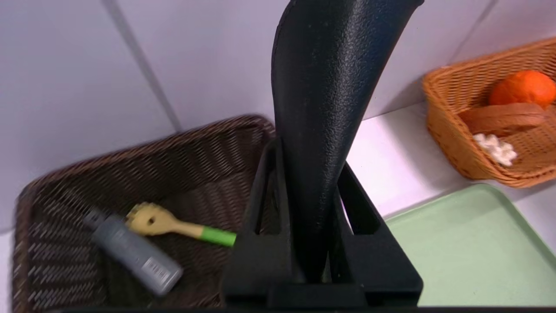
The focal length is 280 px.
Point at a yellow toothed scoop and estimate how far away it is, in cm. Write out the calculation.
Position in the image: (151, 221)
Endpoints: (126, 216), (220, 229)
Size in the image = √((220 - 126)² + (229 - 216)²) = 95 px
Physical size ≈ 12.7 cm
Distance from the camera = focal length × physical size / size in the image = 280 × 12.7 / 95 = 37.4 cm
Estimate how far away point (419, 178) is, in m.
0.424
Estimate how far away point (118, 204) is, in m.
0.377
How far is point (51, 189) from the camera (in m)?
0.311
